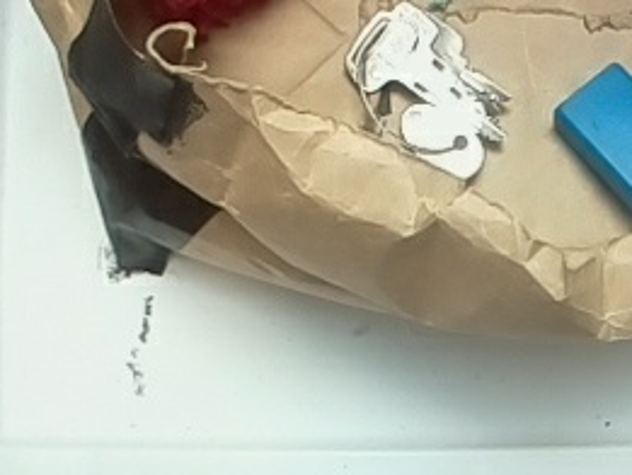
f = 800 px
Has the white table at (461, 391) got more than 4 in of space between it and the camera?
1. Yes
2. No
1
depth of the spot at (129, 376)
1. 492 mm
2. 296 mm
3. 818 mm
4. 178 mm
2
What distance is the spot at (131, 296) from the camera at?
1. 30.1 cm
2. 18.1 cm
1
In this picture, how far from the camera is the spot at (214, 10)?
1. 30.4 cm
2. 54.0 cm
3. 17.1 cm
1
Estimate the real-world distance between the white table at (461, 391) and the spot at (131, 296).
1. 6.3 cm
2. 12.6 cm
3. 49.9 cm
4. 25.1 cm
2
